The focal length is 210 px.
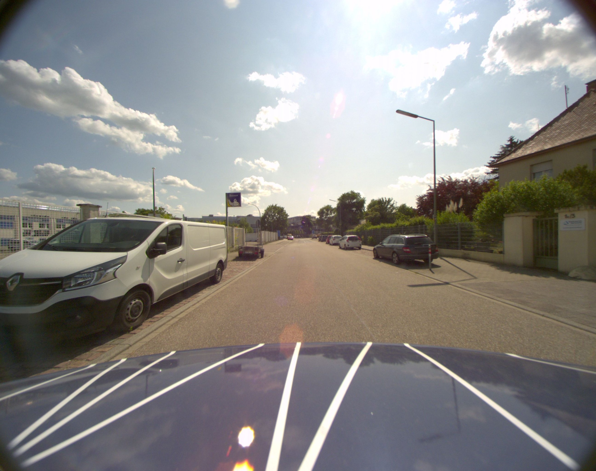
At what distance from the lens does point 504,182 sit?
57.8ft

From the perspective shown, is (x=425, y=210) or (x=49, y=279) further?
(x=425, y=210)

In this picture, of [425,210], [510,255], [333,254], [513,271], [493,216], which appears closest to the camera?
[513,271]

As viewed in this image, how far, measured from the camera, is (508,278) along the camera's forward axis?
714 centimetres

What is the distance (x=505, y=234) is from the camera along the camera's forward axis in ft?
28.4

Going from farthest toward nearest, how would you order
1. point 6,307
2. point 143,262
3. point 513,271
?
point 513,271
point 143,262
point 6,307

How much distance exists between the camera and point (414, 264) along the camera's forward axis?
10.7m

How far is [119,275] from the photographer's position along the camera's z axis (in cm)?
320

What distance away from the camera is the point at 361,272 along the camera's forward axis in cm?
905

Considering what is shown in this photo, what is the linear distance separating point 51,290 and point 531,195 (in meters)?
14.1

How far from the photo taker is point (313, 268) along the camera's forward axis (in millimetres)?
10086

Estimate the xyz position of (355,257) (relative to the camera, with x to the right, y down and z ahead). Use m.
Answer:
(4.11, 1.38, 15.18)

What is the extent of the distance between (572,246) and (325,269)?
26.7ft

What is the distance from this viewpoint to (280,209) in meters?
72.4

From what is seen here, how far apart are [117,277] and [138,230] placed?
1275mm

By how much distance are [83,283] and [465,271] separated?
36.8ft

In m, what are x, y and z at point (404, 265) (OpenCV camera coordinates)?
(5.28, 1.38, 10.51)

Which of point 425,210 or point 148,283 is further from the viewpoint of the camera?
point 425,210

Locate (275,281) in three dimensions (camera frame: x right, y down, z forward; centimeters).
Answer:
(-88, 161, 767)

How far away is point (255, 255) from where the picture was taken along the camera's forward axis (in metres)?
16.4

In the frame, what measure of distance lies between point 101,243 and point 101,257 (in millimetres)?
1738

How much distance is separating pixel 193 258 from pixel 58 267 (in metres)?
2.37

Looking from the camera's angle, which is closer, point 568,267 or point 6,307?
point 6,307
